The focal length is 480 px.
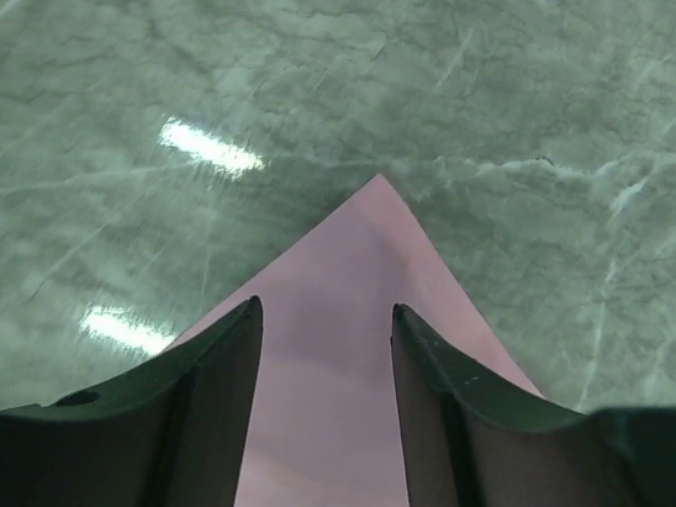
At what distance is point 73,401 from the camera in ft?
0.244

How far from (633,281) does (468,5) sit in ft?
0.454

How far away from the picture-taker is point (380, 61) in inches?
7.32

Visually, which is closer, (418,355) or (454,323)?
(418,355)

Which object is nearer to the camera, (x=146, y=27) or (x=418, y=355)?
(x=418, y=355)

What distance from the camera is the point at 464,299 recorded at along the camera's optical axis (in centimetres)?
20.3

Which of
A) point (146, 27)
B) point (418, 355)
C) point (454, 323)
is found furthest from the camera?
point (454, 323)

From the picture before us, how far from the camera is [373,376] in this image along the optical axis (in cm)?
20.3

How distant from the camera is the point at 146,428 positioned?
0.066 m

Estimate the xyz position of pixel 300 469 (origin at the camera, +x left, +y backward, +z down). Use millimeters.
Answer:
(16, -204, 92)

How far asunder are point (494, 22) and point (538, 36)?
0.77 inches

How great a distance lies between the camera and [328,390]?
0.201 meters

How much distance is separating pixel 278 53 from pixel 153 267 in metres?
0.094

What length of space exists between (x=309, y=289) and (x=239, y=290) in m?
0.027

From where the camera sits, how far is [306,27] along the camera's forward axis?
0.181 meters

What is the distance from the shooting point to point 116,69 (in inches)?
6.91

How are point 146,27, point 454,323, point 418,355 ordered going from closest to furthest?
1. point 418,355
2. point 146,27
3. point 454,323

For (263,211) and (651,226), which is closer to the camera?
(263,211)

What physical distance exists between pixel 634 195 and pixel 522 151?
56 mm

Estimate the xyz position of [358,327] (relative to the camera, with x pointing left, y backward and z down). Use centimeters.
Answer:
(-0.8, -19.9, 3.1)

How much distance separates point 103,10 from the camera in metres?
0.172

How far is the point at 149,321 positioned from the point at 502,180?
0.153 meters

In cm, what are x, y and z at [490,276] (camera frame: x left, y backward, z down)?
(-6.4, -20.3, 1.0)
